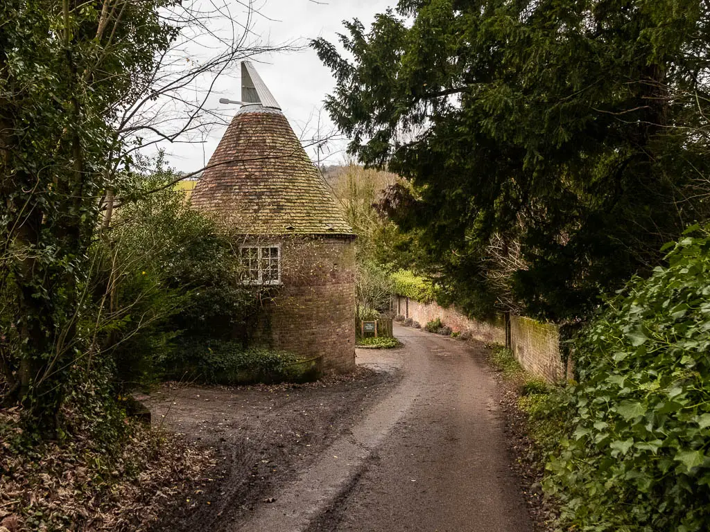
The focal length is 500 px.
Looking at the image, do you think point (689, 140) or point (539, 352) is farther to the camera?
point (539, 352)

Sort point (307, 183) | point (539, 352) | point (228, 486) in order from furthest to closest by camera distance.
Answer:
1. point (307, 183)
2. point (539, 352)
3. point (228, 486)

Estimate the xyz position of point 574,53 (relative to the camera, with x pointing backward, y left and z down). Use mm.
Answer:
(-7082, -3078, -2981)

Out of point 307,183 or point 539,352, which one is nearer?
point 539,352

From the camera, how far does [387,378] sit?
57.6 feet

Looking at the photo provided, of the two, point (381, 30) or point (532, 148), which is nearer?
point (532, 148)

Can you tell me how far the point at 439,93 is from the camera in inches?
365

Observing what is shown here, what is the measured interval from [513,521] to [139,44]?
8.70m

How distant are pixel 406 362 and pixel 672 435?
1864 centimetres

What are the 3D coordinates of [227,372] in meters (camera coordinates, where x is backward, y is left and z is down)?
(-14.85, 3.76, 3.13)

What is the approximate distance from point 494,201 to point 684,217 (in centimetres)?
335

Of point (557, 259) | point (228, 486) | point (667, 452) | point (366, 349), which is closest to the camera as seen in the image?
point (667, 452)

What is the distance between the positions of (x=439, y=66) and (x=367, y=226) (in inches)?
1023

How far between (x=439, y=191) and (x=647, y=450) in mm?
7175

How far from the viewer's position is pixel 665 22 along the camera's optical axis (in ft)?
19.8

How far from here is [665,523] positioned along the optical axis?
3.59 meters

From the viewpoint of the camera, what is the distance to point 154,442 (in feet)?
25.2

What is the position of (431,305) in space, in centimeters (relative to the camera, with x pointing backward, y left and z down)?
(-3491, -530, 276)

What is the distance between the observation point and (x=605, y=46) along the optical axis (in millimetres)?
7023

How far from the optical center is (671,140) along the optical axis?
7.54m

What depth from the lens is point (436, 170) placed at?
31.7 ft

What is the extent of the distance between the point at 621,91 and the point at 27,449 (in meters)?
8.93

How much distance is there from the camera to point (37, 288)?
573cm
